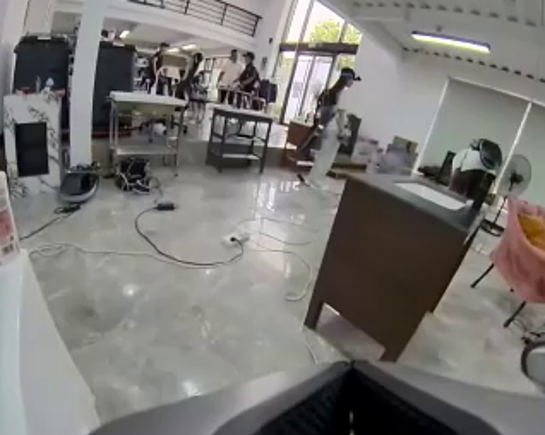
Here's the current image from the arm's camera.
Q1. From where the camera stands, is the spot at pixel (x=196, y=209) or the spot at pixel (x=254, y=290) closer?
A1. the spot at pixel (x=254, y=290)

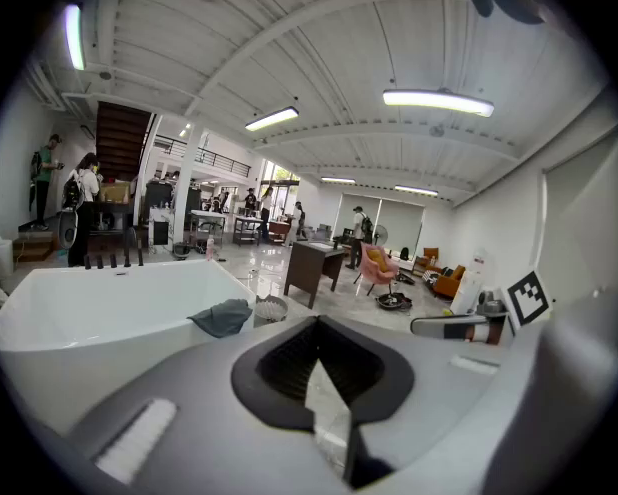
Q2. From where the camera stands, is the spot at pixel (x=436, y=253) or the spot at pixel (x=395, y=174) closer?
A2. the spot at pixel (x=395, y=174)

